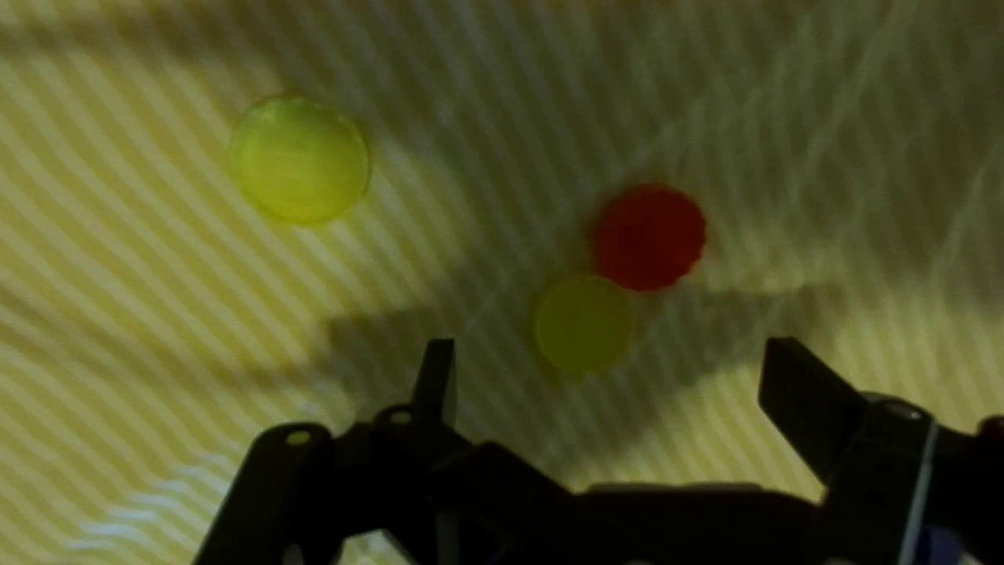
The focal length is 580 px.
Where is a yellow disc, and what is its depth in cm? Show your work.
Position in the image: (583, 324)
Edge pixels: (559, 370), (605, 278)
Apparent size = √((605 − 559)² + (370 − 278)²) = 103 px
True size ≈ 3.2 cm
Distance from the camera = focal length × true size ÷ apparent size = 580 × 3.2 ÷ 103 = 18.0 cm
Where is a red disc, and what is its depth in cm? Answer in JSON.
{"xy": [653, 237], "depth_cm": 16.1}
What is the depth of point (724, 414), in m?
0.194
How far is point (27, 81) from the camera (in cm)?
12.9
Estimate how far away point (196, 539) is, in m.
0.183
